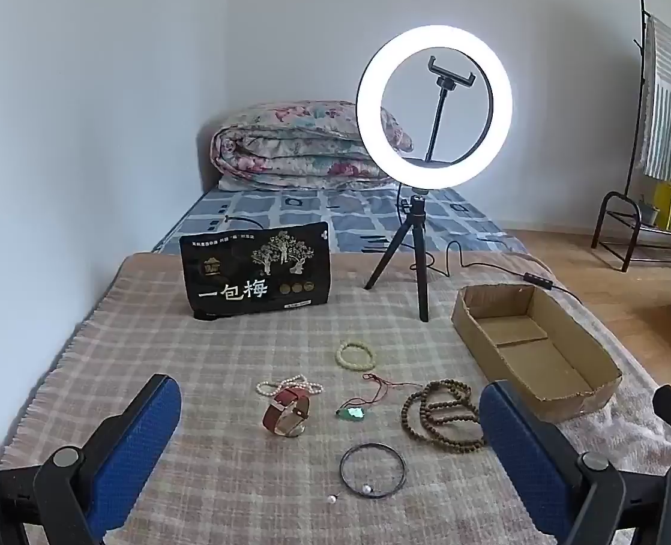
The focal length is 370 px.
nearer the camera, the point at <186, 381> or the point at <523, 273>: The point at <186, 381>.
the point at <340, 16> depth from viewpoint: 1467 millimetres.
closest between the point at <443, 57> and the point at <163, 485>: The point at <163, 485>.
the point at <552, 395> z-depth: 425 millimetres.
